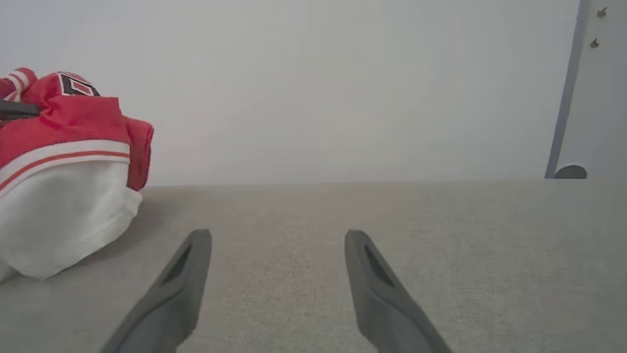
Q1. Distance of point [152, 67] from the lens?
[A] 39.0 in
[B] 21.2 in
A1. B

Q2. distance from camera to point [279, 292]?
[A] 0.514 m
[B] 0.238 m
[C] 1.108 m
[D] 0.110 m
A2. B

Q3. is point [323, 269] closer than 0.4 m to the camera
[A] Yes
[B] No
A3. A

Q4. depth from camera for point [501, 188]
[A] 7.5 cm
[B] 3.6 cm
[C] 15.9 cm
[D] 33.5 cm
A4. D

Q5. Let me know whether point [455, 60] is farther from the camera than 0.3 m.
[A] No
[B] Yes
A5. B

